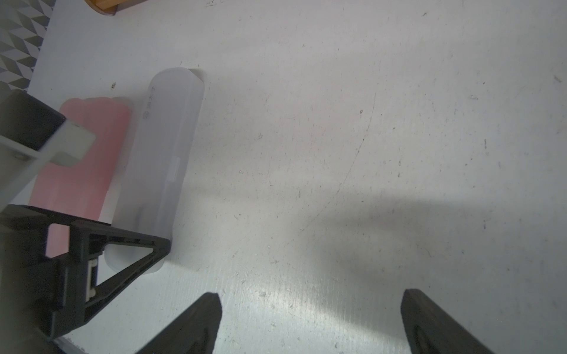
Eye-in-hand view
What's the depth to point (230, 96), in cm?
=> I'd estimate 20.9cm.
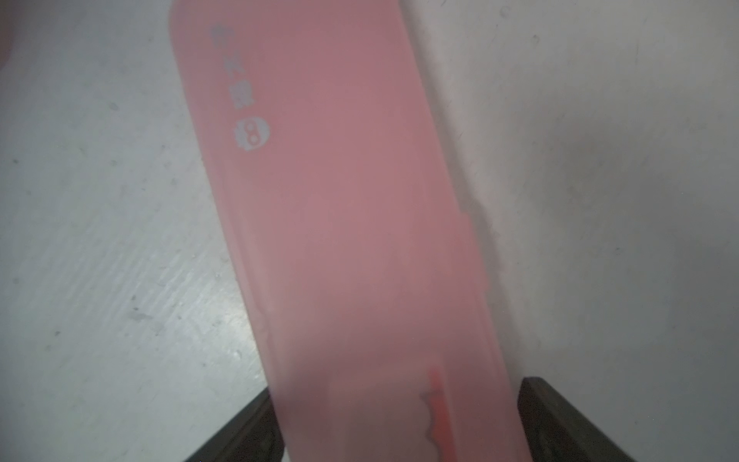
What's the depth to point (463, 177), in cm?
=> I'd estimate 10.2cm.
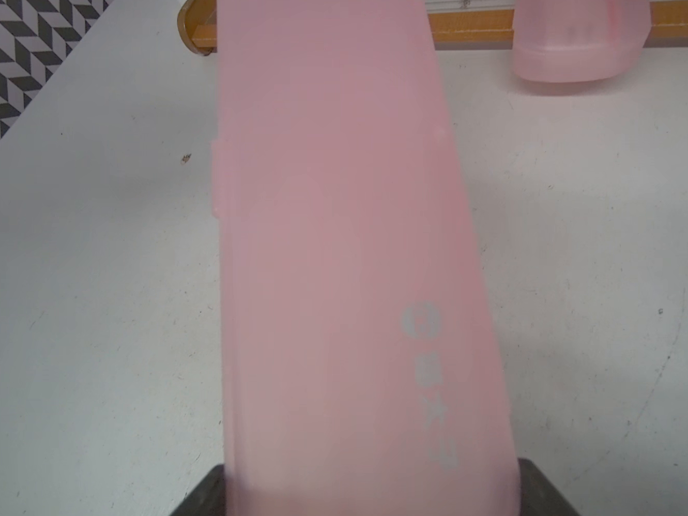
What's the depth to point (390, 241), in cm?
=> I'd estimate 9.2cm.
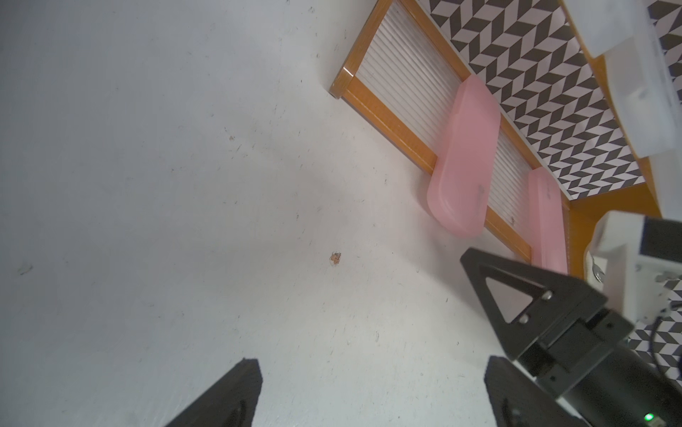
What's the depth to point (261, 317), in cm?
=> I'd estimate 17.1cm.
